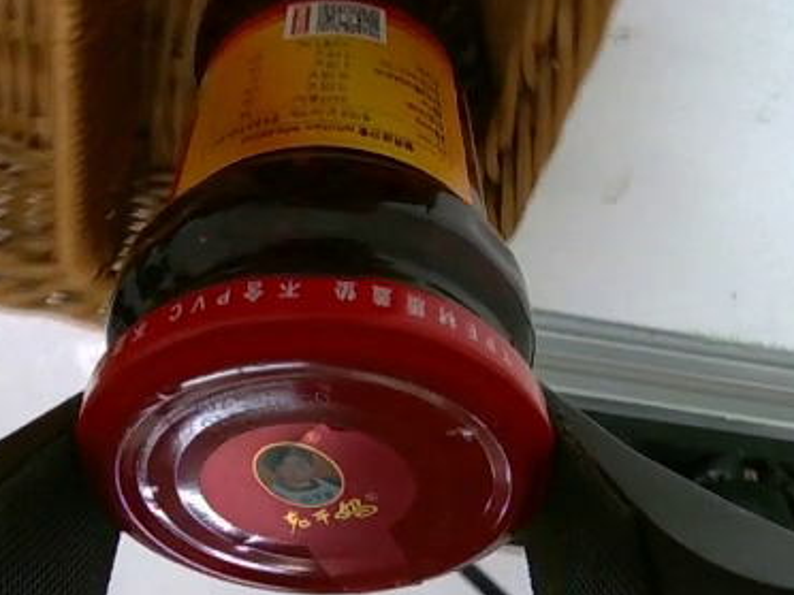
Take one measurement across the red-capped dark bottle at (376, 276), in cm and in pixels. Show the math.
Physical size: about 5.4 cm
Endpoints: (128, 261), (524, 286)
Apparent size = sqrt((524 - 128)^2 + (286 - 261)^2) = 397 px
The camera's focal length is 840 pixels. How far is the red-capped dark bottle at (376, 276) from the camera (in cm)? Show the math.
Distance = focal length * physical size / apparent size = 840 * 5.4 / 397 = 11.4 cm
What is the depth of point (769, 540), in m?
0.08
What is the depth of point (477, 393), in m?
0.10
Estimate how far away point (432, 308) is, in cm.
9.7
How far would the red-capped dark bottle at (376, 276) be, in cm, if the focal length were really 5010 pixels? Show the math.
Distance = focal length * physical size / apparent size = 5010 * 5.4 / 397 = 68.1 cm
